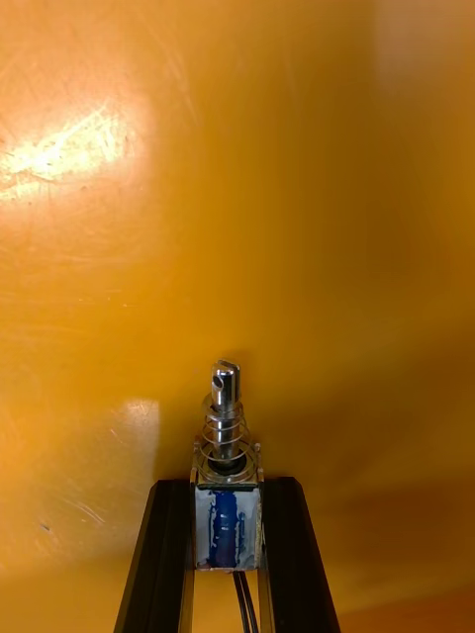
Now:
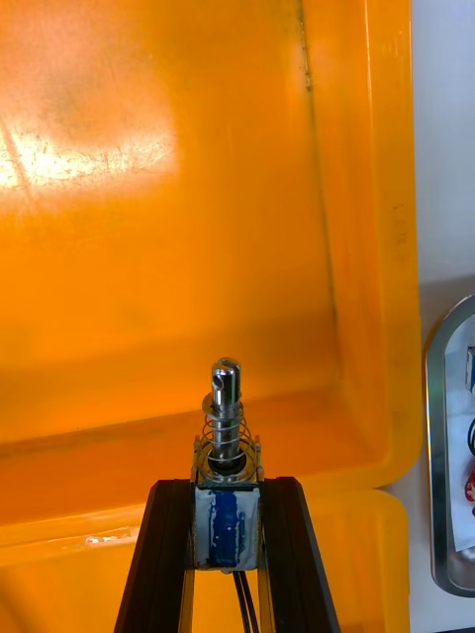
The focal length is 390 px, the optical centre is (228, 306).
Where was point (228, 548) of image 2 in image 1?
moved
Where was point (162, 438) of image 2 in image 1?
out of view
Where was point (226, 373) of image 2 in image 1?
moved
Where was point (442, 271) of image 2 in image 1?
out of view
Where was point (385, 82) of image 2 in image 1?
out of view
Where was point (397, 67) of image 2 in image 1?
out of view
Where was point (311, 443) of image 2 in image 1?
out of view
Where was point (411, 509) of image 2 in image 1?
out of view
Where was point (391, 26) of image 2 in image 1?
out of view
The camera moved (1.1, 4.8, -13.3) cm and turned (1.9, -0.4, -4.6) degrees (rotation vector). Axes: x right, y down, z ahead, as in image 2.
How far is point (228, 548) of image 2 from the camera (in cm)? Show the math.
In image 1: it moved, so can't triangulate
Depth by eye ≈ 9.2 cm
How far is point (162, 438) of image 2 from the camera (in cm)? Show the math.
In image 1: out of view, so can't triangulate
Depth by eye ≈ 24.5 cm
